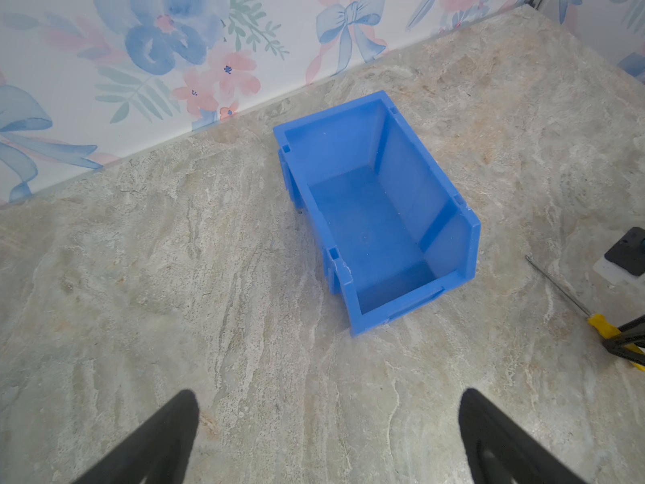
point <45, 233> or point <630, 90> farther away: Point <630, 90>.
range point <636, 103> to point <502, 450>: 68.1 centimetres.
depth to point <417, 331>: 32.7 centimetres.
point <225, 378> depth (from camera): 31.3 centimetres.
